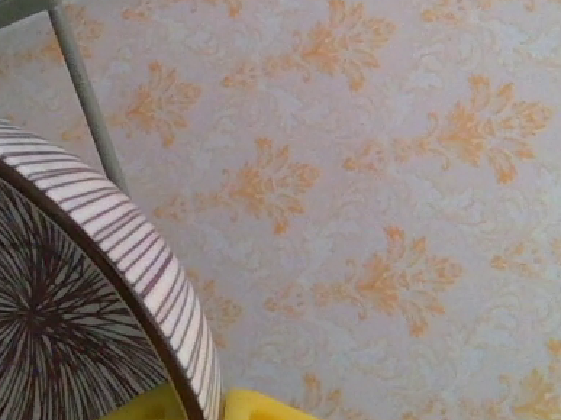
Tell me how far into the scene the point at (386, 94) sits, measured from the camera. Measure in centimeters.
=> ~33.0 cm
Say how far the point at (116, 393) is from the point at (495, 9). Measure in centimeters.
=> ~28.9 cm
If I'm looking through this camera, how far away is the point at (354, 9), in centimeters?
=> ~34.0 cm
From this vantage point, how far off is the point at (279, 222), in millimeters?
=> ~338 mm
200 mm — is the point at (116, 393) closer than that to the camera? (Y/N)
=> Y
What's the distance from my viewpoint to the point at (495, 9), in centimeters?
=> ~31.9 cm
